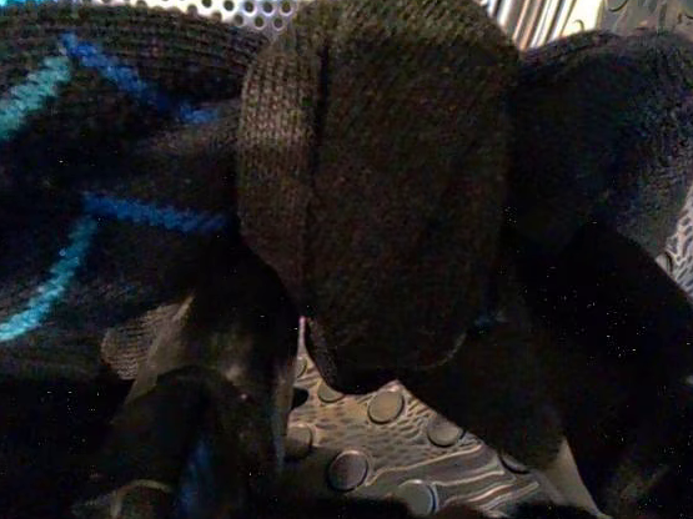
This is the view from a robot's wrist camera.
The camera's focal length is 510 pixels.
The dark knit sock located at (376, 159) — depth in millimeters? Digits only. 57
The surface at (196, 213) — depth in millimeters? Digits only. 60
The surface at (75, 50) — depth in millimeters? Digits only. 51
